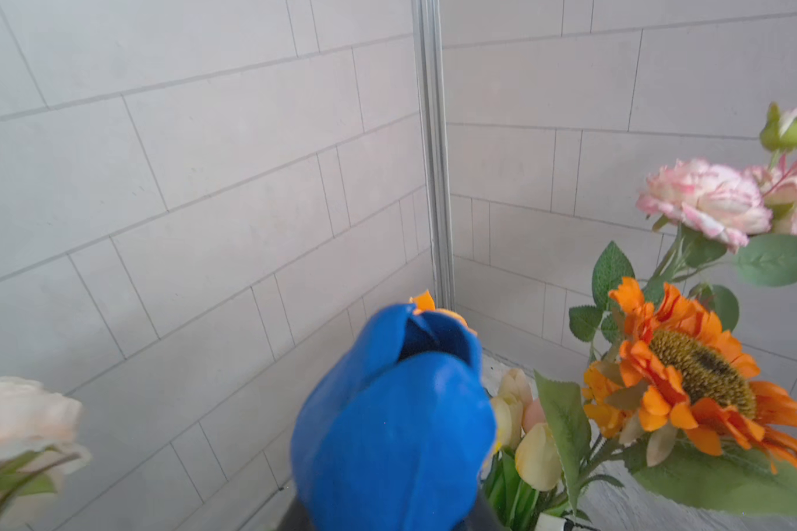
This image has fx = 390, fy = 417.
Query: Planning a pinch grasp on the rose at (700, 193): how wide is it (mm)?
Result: approximately 49 millimeters
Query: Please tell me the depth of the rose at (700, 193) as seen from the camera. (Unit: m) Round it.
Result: approximately 0.27 meters
